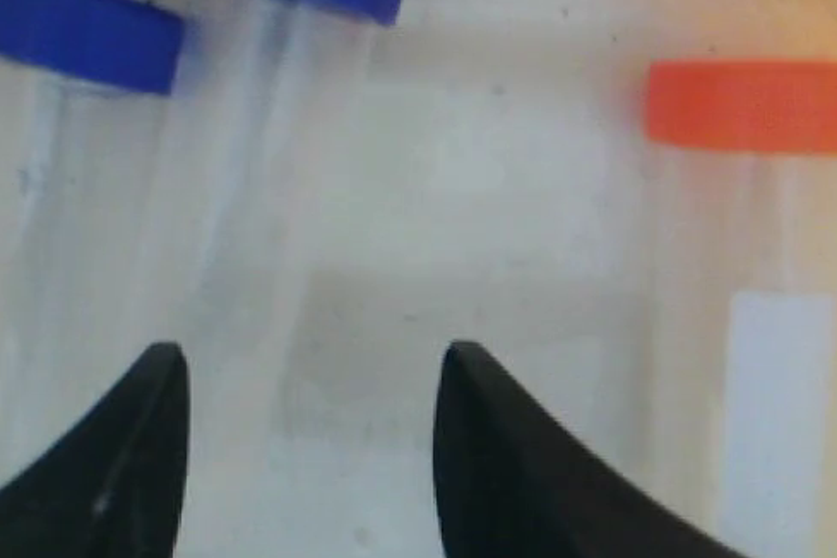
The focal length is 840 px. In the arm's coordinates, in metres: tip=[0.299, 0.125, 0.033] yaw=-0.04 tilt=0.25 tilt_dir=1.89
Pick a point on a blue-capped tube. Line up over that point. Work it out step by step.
Blue-capped tube: at (262, 184)
Where the gripper would land: (329, 336)
Error right in the picture ≈ -0.013 m
Error up in the picture ≈ 0.027 m
Picture right, in the arm's axes = (cos(yaw), sin(yaw)) = (cos(-0.04), sin(-0.04)) = (0.999, -0.040)
Picture up, in the arm's axes = (-sin(yaw), cos(yaw)) = (0.040, 0.999)
Move = error right × picture right + error up × picture up = -0.013 × (0.999, -0.040) + 0.027 × (0.040, 0.999) = (-0.012, 0.027) m
Target = tip + move = (0.299, 0.125) + (-0.012, 0.027) = (0.287, 0.152) m
Distance to move = √((-0.012)² + 0.027²) = 0.030 m
Already lined up (within 0.02 m)? 0.030 ≥ 0.02, so no
